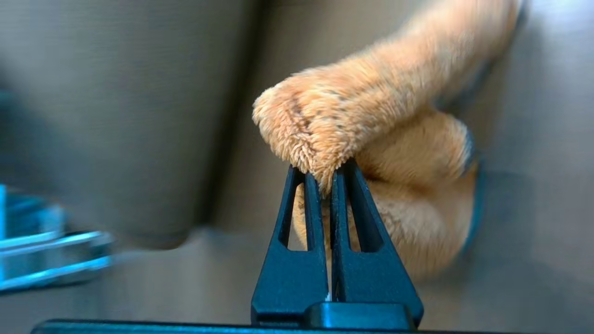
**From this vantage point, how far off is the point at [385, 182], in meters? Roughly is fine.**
Roughly 0.14 m

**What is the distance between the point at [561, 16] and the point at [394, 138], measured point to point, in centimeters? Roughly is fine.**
Roughly 13 cm

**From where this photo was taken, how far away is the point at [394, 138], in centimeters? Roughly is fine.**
Roughly 13 cm

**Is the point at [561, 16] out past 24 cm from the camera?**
No

